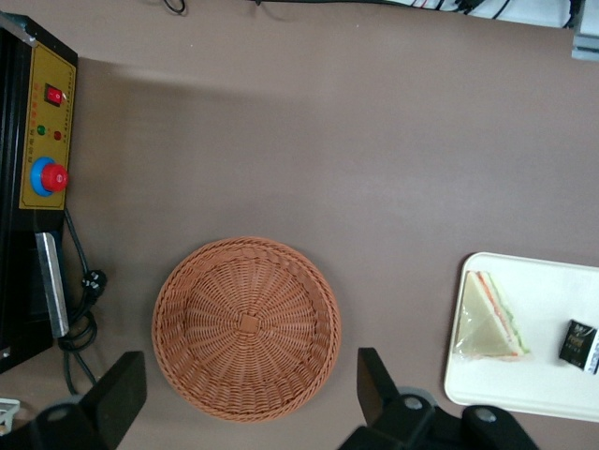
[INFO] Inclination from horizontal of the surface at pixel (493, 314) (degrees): 0
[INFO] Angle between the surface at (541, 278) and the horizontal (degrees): 0
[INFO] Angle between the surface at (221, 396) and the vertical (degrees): 44
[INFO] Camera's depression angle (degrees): 89
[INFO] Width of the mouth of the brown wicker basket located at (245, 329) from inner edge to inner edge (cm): 27.4
